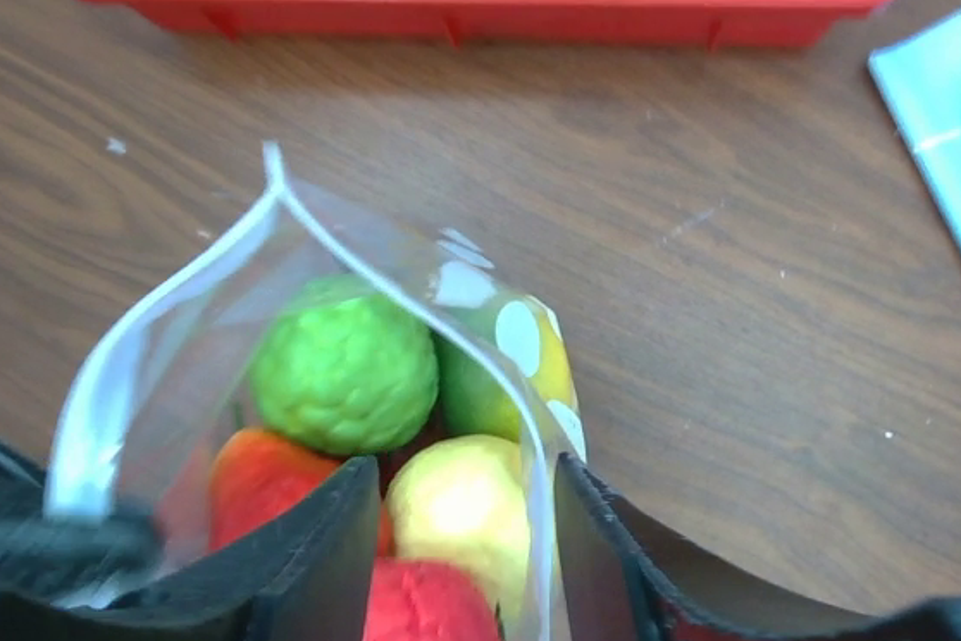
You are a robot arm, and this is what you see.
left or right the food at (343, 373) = left
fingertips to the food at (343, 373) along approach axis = 7.9 cm
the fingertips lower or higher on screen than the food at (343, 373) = lower
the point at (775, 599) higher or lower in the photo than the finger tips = lower
